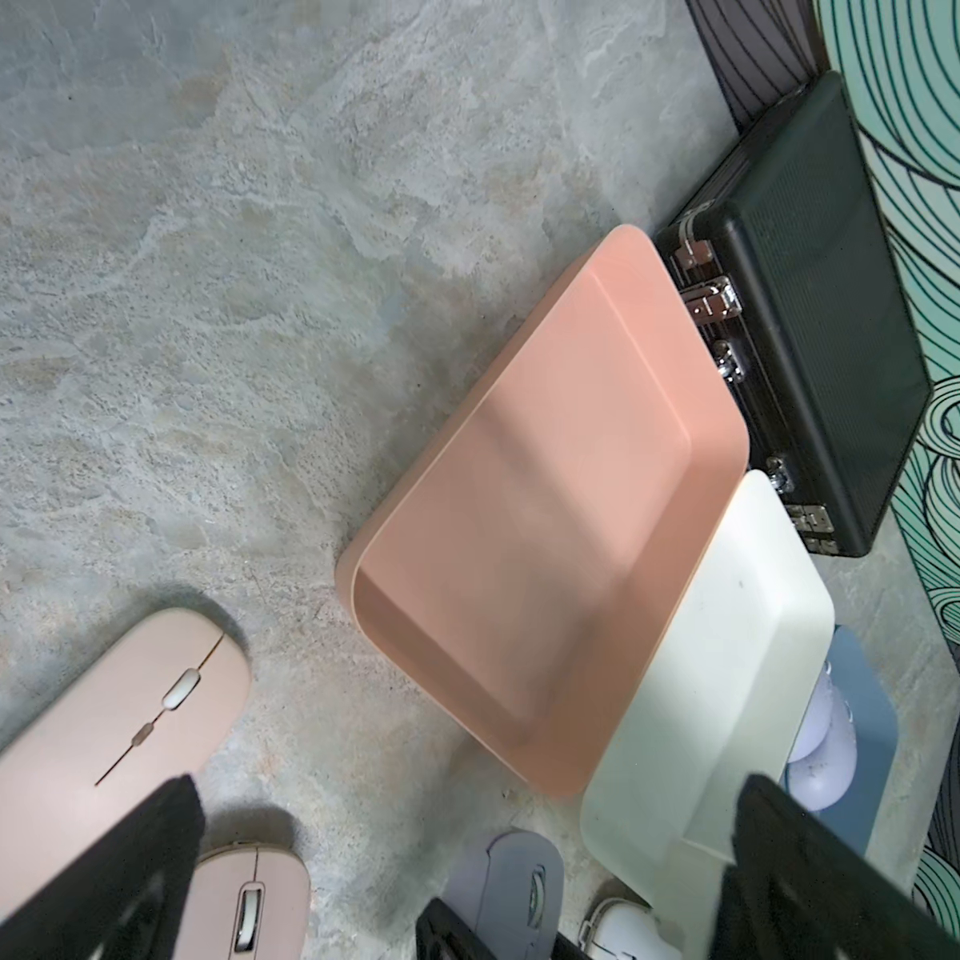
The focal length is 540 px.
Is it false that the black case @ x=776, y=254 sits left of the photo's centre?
yes
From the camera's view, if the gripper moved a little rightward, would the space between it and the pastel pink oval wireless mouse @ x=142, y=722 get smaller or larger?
larger
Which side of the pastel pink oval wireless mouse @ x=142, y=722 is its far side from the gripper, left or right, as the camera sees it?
left
